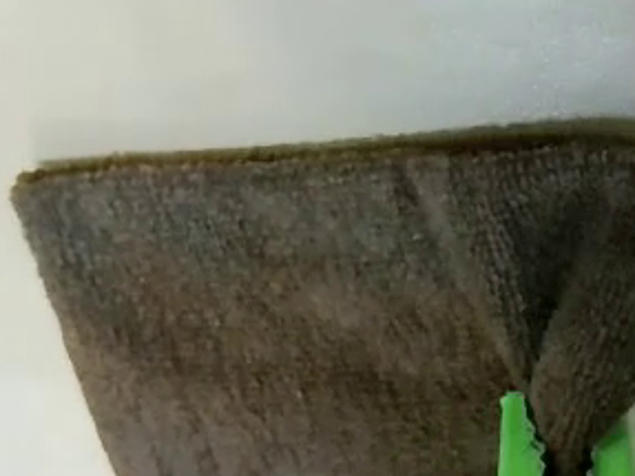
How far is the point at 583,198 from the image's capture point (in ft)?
0.428

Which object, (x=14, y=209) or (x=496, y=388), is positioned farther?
(x=14, y=209)

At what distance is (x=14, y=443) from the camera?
22.5 cm

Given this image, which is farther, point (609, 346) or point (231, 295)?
point (231, 295)

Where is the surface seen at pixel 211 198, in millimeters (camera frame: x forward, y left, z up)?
(159, 21, 8)

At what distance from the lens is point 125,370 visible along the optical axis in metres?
0.187

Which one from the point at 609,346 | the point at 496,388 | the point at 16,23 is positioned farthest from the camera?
the point at 16,23

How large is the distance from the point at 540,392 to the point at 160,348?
8.8cm

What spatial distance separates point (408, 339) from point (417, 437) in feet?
0.079

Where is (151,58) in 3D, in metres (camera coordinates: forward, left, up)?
(0.160, 0.034, 0.036)

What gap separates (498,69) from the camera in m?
0.133

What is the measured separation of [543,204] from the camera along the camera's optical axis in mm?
134

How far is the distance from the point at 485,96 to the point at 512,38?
0.037ft

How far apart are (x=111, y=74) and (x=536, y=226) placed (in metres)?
0.093

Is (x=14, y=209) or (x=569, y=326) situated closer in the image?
(x=569, y=326)

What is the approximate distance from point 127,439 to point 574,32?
0.470 feet

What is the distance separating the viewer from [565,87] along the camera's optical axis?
130 mm

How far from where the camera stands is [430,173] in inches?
5.49

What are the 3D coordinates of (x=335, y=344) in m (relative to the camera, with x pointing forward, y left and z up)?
(0.161, -0.003, -0.021)

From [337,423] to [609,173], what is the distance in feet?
0.260

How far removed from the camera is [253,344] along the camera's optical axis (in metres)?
0.169

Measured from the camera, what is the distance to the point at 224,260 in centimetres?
16.3

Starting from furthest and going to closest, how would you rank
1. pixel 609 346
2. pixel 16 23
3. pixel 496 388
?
pixel 16 23, pixel 496 388, pixel 609 346
